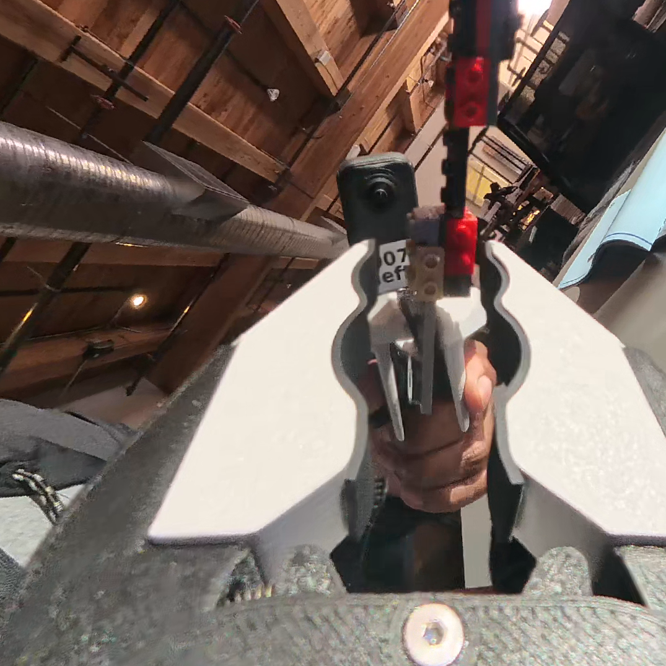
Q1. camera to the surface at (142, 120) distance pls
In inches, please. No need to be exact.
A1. 153 inches

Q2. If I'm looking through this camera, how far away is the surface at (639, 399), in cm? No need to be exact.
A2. 8 centimeters

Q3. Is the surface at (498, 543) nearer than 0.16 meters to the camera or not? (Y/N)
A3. N

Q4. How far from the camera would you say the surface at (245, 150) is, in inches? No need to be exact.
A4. 194 inches

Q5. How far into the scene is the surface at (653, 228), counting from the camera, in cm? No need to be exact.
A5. 31 centimeters

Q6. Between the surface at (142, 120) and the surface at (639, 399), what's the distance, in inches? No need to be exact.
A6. 171 inches

